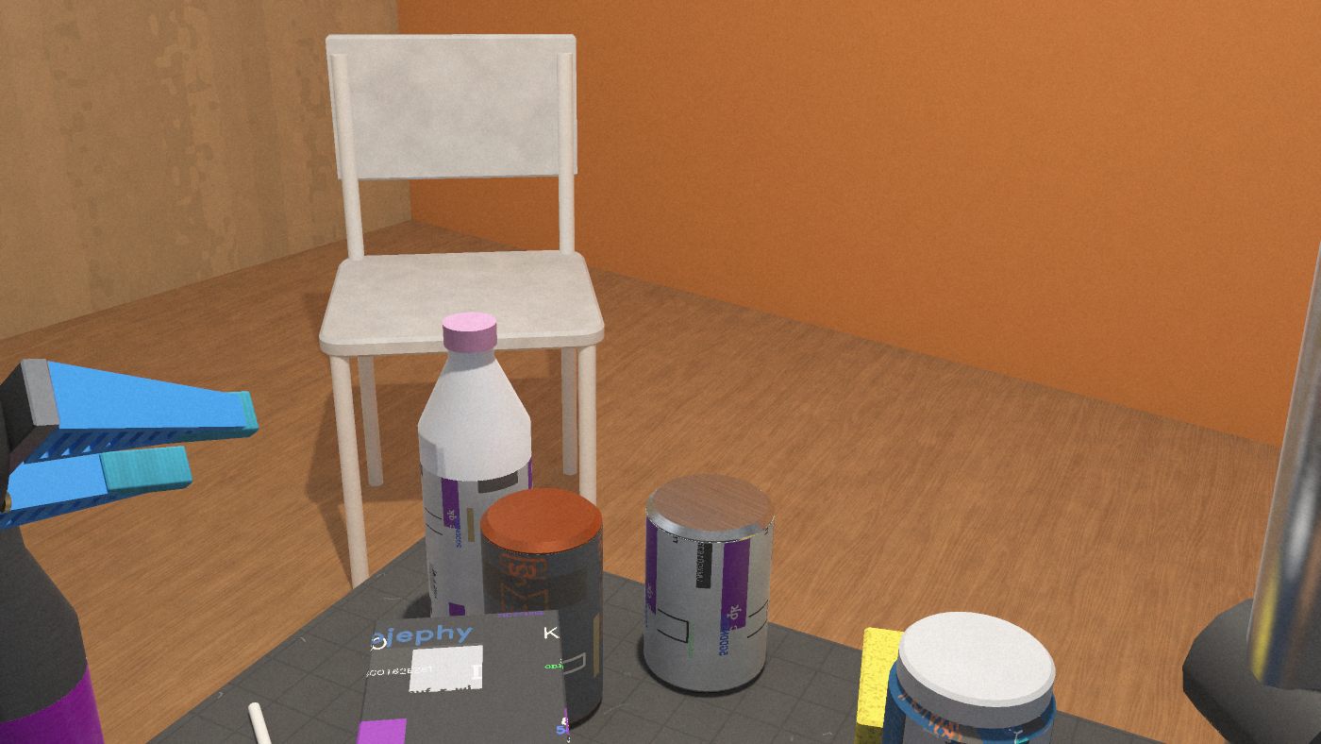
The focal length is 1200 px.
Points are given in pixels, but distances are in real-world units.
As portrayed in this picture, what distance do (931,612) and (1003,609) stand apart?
4.81 inches

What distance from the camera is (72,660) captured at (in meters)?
0.519

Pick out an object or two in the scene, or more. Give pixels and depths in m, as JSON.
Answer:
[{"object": "jar", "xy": [969, 684], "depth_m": 0.510}]

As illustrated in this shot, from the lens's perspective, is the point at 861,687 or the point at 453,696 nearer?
the point at 453,696

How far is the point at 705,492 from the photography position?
0.701 meters

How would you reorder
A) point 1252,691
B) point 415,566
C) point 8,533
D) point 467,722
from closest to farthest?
point 467,722
point 8,533
point 1252,691
point 415,566

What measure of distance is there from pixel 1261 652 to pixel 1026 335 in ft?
7.867

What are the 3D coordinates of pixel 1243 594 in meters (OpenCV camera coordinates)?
(0.993, 0.379, 2.054)

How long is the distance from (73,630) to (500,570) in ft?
0.671

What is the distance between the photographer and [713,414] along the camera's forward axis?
2671 millimetres

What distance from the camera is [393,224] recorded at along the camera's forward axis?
394.8 cm

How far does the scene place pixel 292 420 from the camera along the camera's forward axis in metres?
2.603

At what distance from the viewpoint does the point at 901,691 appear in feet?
1.742

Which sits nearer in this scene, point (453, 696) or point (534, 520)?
point (453, 696)

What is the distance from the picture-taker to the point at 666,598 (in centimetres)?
68.5

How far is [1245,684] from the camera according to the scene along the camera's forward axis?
53.2 cm

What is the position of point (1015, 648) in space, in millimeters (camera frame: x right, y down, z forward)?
(157, 122, 534)

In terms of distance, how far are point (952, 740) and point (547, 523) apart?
9.42 inches
